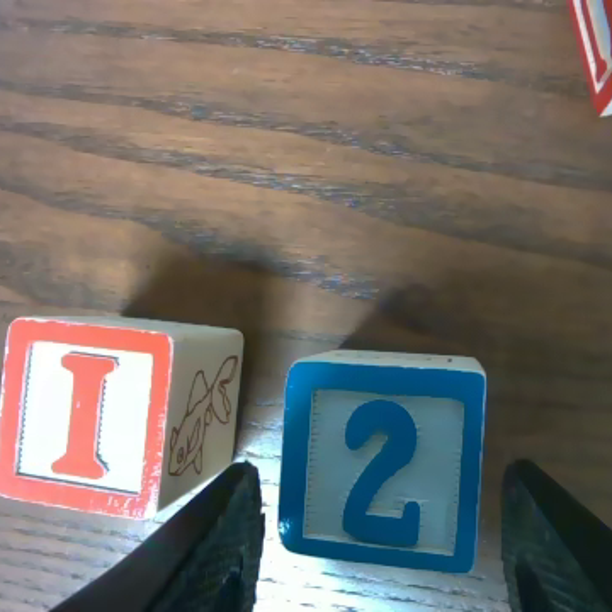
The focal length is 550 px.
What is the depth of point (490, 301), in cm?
10.9
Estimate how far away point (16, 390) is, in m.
0.090
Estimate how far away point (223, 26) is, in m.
0.120
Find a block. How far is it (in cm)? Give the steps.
Position in the image: (119, 385)
Opposite edges: (0, 404), (235, 429)
Size in the image = √((235 - 0)² + (429 - 404)²) = 236 px
True size ≈ 4.1 cm
Depth = focal length · true size / size in the image = 550 · 4.1 / 236 = 9.6 cm
